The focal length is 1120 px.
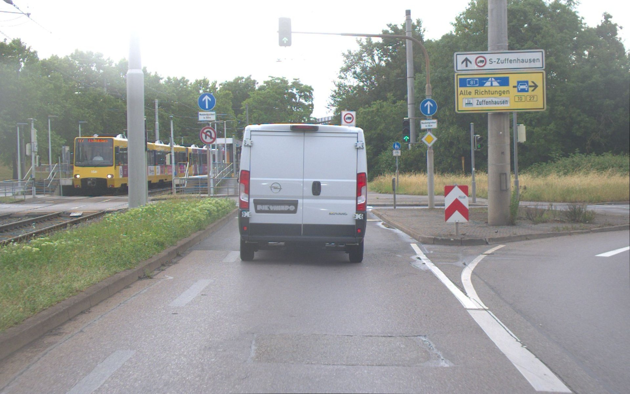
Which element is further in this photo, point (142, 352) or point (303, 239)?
point (303, 239)

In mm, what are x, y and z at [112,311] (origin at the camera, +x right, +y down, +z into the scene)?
(-2090, 1224, 11716)

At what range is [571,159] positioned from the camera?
6467cm

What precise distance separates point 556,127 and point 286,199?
54567 millimetres

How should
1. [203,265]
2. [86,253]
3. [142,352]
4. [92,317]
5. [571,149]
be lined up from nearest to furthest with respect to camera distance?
[142,352]
[92,317]
[86,253]
[203,265]
[571,149]

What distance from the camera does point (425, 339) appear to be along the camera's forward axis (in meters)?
10.1

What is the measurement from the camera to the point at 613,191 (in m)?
46.2

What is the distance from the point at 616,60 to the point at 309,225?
2245 inches

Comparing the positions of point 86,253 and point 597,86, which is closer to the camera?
point 86,253

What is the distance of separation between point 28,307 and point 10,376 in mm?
2389

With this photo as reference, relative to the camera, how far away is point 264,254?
55.6 ft

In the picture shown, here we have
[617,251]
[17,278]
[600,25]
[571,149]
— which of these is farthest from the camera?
[600,25]

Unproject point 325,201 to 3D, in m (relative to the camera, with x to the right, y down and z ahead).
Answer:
(0.18, 0.13, 17.00)

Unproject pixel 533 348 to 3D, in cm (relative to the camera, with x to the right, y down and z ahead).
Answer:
(186, 130, 950)

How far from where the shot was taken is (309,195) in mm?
16982

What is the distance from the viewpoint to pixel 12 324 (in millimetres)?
9418

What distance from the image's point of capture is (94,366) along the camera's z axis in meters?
8.51

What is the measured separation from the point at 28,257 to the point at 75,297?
11.1 feet

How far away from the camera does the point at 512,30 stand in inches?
2885

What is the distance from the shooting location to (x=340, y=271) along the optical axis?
16.5m

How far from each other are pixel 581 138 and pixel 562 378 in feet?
210

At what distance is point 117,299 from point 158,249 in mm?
4525

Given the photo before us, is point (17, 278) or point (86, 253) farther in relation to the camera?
point (86, 253)
